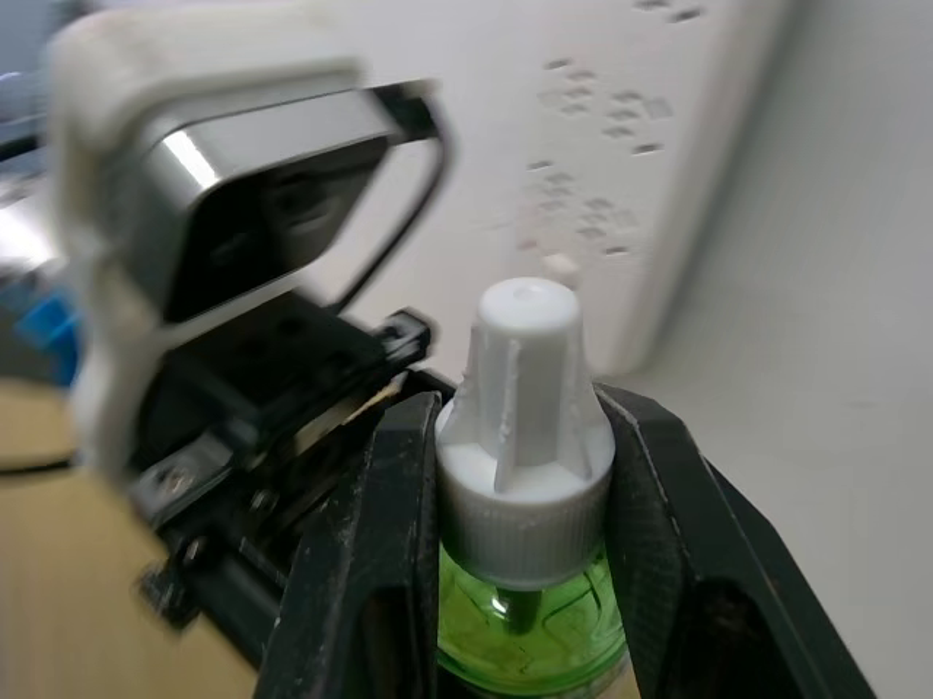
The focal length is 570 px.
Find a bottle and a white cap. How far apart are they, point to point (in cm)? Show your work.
Bottle: pixel (529, 626), depth: about 9.3 cm
White cap: pixel (526, 444), depth: about 7.3 cm
Difference in the image plane: about 3.4 cm
Depth difference = 9.3 - 7.3 = 2.0 cm
Distance = sqrt(difference in the image plane^2 + depth difference^2) = sqrt(3.4^2 + 2.0^2) = 3.9 cm
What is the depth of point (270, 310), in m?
0.128
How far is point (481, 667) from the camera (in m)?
0.092
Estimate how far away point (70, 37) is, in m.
0.073
